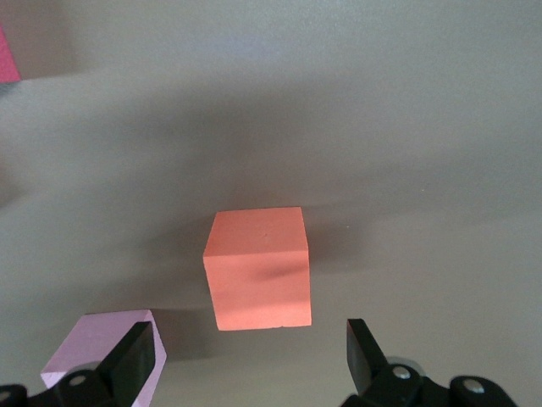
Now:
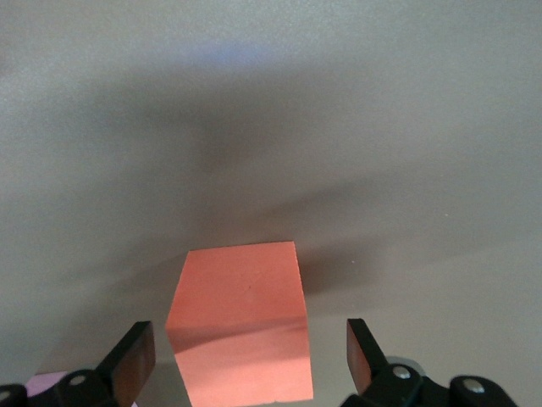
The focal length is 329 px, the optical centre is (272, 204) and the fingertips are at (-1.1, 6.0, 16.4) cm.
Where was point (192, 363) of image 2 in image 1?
[221, 288]
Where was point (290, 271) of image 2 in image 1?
[297, 225]
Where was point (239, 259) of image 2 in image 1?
[257, 217]
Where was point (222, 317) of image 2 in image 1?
[245, 251]
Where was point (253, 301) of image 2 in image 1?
[268, 242]
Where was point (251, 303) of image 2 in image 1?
[267, 243]
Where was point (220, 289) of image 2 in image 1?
[243, 235]
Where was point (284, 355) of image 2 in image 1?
[290, 286]
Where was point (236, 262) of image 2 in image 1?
[255, 219]
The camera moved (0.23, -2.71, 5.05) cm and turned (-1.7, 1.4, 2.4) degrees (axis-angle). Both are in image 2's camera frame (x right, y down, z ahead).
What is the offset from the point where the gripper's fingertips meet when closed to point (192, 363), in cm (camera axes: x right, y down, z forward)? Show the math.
Same point in image 1: (221, 288)
Lens distortion: small
Corrected for the turn = (221, 288) rotated by (1.7, -1.4, -2.4) degrees = (216, 280)
Parallax in y = 280 − 363 = -83 px
Pixels from centre = 280 − 204 = 76 px
Depth = (focal length × move down − pixels from centre × move ahead) ÷ parallax = (329 × (-2.71) − 76 × 5.05) ÷ (-83) = (-891.59 − 383.8) ÷ (-83) = -1275.39 ÷ (-83) = 15.4 cm
Right of the camera = (x − centre x) × depth ÷ focal length = (192 − 272) × 15.4 ÷ 329 = -3.7 cm
Down from the camera = (y − centre y) × depth ÷ focal length = (363 − 204) × 15.4 ÷ 329 = 7.4 cm
From the fingertips = (right, down, depth) − fingertips = (-3.7, 7.4, 15.4) − (-1.1, 6.0, 16.4) = (-2.6, 1.4, -1.0) cm
Between the fingers? maybe
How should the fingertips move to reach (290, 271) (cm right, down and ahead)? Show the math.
Same point in image 1: (297, 225)
Lens distortion: small
Corrected for the turn = (297, 225) rotated by (1.7, -1.4, -2.4) degrees = (290, 214)
Parallax in y = 214 − 271 = -57 px
Pixels from centre = 214 − 204 = 10 px
Depth = (focal length × move down − pixels from centre × move ahead) ÷ parallax = (329 × (-2.71) − 10 × 5.05) ÷ (-57) = (-891.59 − 50.5) ÷ (-57) = -942.09 ÷ (-57) = 16.5 cm
Right of the camera = (x − centre x) × depth ÷ focal length = (290 − 272) × 16.5 ÷ 329 = 0.9 cm
Down from the camera = (y − centre y) × depth ÷ focal length = (271 − 204) × 16.5 ÷ 329 = 3.4 cm
From the fingertips = (right, down, depth) − fingertips = (0.9, 3.4, 16.5) − (-1.1, 6.0, 16.4) = (2.0, -2.6, 0.1) cm
Between the fingers? no
